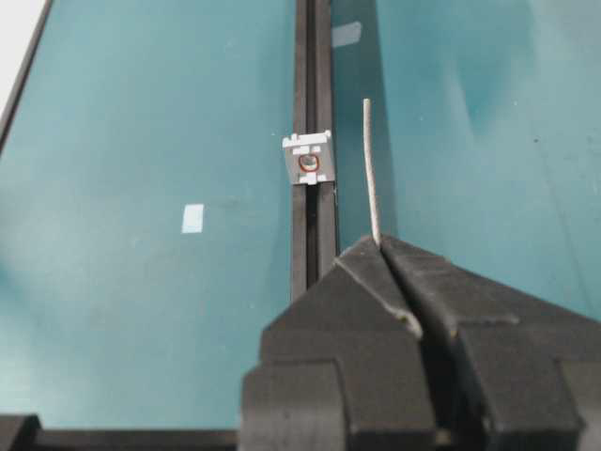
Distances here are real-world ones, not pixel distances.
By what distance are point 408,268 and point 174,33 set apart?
1.125 ft

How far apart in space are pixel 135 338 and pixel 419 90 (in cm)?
20.7

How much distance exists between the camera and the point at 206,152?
1.149 ft

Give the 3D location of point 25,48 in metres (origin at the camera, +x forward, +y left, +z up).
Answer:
(0.428, 0.191, 0.131)

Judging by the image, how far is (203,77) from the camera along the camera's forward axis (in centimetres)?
38.6

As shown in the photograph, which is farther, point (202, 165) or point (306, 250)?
point (202, 165)

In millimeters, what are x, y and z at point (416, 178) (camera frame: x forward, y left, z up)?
(317, -62, 29)

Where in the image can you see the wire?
(371, 169)

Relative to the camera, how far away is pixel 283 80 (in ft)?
1.223

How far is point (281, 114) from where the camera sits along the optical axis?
1.173 feet

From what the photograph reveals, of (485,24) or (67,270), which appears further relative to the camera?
(485,24)

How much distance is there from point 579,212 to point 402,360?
0.244 m

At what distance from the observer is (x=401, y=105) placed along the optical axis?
1.136ft

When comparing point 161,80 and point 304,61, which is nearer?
point 304,61

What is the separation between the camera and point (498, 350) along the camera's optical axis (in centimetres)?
8.1

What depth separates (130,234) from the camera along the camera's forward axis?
32.6 cm

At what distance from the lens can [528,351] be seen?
0.263 feet

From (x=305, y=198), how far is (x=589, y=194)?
138 millimetres
